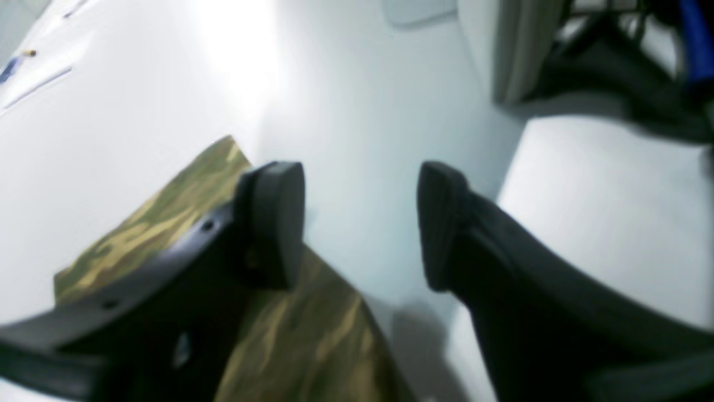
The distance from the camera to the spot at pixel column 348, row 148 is 23.0 cm.
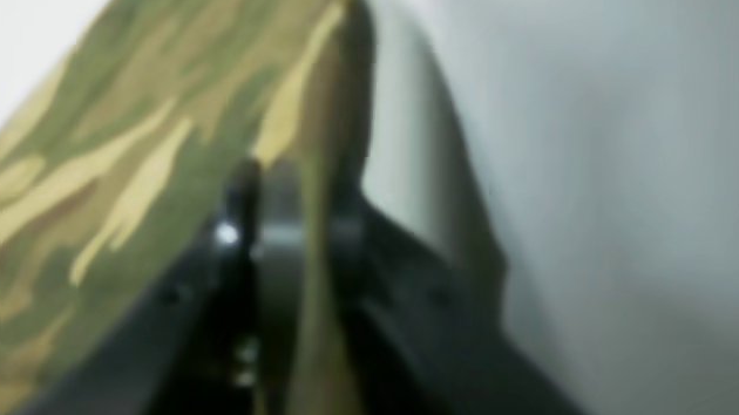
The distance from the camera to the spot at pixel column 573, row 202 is 11.0 cm.
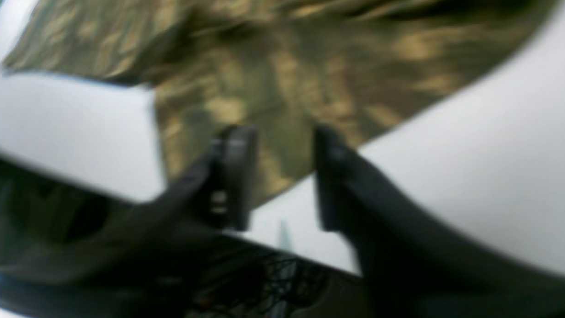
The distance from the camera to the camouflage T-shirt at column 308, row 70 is 20.6 cm.
